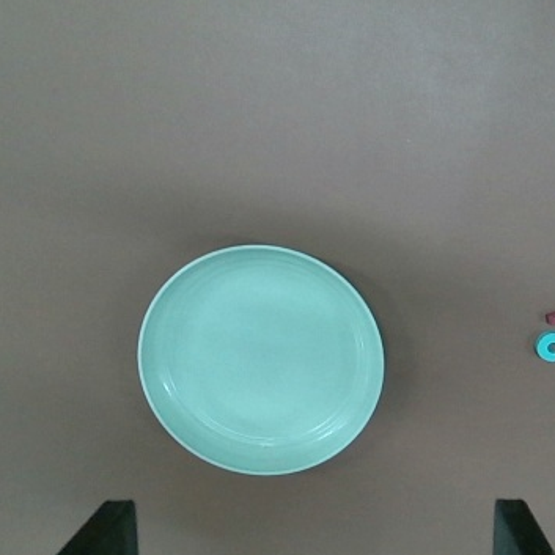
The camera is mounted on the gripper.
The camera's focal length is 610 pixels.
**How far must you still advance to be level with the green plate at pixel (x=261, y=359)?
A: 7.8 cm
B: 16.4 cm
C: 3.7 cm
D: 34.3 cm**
D

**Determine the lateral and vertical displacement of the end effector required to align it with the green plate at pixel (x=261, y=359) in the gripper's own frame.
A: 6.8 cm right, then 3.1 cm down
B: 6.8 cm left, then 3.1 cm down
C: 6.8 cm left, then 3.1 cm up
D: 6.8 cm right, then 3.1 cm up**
B

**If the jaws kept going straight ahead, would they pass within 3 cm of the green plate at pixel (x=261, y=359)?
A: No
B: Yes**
A

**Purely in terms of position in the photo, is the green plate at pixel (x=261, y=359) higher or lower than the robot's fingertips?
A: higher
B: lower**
A

